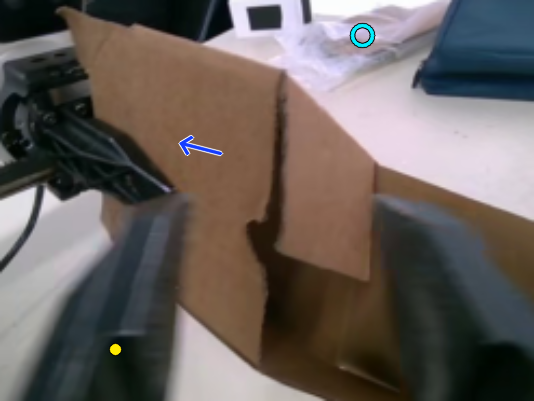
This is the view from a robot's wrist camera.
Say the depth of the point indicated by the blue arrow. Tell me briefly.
Looks like 136 millimeters.

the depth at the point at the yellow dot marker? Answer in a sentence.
The depth is 62 millimeters.

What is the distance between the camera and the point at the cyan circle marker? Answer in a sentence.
The camera is 601 millimeters from the point at the cyan circle marker.

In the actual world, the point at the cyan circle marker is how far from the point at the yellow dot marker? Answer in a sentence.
I get 604 millimeters.

